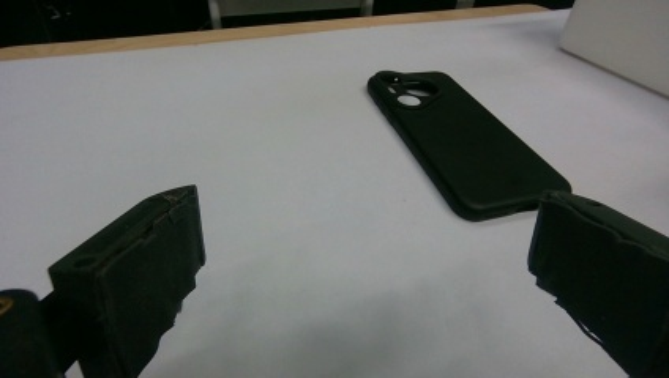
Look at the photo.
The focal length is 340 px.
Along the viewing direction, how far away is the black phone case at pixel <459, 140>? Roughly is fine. approx. 0.23m
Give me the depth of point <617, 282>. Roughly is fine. approx. 0.07m
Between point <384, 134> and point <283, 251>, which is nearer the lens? point <283, 251>
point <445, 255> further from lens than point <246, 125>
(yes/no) no
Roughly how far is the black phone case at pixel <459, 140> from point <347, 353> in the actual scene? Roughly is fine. approx. 0.16m
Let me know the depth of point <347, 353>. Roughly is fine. approx. 0.13m
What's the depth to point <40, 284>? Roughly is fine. approx. 0.15m
